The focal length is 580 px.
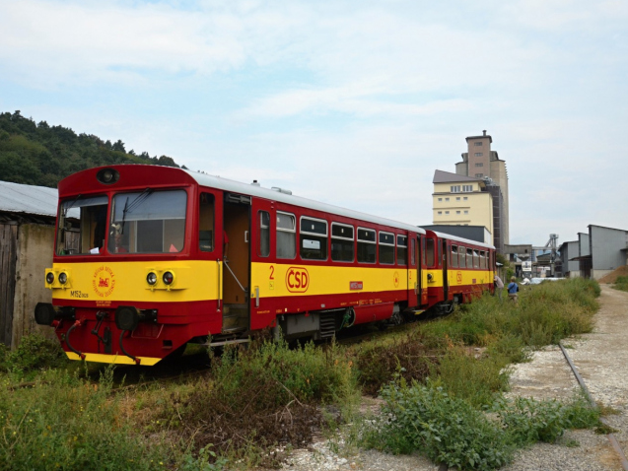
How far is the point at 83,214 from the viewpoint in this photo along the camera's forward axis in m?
8.84

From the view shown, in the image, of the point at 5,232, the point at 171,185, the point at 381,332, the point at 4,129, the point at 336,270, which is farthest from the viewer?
the point at 4,129

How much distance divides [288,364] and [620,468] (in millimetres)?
3640

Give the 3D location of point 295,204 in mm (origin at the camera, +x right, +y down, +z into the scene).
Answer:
(-337, -553, 10313)

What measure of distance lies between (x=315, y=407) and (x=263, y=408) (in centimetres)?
76

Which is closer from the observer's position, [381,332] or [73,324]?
[73,324]

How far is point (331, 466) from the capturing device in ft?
16.5

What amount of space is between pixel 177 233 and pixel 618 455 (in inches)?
222

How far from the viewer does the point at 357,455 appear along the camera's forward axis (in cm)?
529

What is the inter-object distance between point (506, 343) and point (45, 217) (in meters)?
9.32

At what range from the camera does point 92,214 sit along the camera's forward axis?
28.7ft

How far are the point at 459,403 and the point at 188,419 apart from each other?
9.00 feet

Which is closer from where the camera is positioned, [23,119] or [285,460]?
[285,460]

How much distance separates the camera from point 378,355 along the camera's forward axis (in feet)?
27.5

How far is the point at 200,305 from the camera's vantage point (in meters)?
7.81

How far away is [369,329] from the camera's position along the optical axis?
16.6 meters

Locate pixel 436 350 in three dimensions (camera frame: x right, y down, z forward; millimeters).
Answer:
(2067, 1947, 9834)

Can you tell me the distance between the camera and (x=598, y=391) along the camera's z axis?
325 inches

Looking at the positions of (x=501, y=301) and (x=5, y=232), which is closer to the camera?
(x=5, y=232)

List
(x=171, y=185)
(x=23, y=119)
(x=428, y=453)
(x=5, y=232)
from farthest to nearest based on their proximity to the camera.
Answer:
(x=23, y=119) > (x=5, y=232) > (x=171, y=185) > (x=428, y=453)

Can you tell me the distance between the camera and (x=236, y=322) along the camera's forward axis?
898 cm

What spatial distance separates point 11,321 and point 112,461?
701 cm

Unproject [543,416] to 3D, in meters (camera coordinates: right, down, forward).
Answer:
(2.31, 1.82, 5.88)
